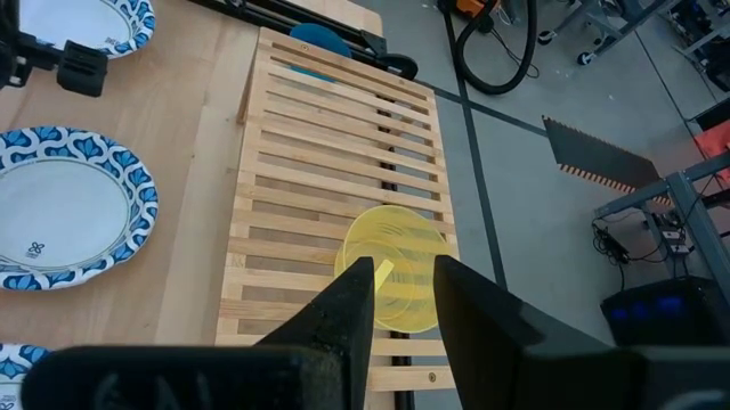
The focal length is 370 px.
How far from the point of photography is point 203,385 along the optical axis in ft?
0.117

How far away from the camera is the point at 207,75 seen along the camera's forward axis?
1.884 feet

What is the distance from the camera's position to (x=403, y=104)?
1.682 feet

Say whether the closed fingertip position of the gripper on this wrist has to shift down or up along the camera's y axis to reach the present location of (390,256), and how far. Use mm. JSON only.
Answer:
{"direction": "down", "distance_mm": 31}

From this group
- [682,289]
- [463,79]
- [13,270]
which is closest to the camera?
[13,270]

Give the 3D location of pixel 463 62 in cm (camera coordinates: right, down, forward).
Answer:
(66.4, -99.3, 250.8)

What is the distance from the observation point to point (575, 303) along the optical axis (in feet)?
6.648

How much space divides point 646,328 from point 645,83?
11.675ft

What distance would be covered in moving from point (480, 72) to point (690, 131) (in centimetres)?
337.2

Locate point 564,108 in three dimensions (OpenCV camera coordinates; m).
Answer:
(1.626, -0.815, 3.019)

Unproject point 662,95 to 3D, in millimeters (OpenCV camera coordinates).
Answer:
(3508, -1338, 4339)

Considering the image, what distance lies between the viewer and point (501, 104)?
2.602 metres

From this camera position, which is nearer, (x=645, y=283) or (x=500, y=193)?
(x=500, y=193)

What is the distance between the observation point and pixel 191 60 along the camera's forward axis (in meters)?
0.572

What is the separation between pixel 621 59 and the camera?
4.185m

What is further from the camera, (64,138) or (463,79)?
(463,79)

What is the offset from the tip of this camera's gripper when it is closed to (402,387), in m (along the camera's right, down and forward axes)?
(0.022, 0.143, 0.221)

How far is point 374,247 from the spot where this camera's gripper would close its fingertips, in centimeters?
25.6

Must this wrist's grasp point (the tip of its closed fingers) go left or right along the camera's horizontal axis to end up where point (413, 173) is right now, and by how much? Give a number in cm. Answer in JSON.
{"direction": "right", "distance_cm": 5.1}

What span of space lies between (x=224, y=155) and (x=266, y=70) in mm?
169

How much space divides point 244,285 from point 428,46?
2.529 m

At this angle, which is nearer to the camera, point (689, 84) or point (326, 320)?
point (326, 320)

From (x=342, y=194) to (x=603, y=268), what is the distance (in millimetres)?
2472

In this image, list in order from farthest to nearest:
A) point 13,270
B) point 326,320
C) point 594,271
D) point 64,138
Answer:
point 594,271
point 64,138
point 13,270
point 326,320

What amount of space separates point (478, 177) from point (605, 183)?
136.2 centimetres

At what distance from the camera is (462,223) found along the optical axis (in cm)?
188.8

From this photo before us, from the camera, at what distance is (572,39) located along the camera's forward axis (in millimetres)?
3729
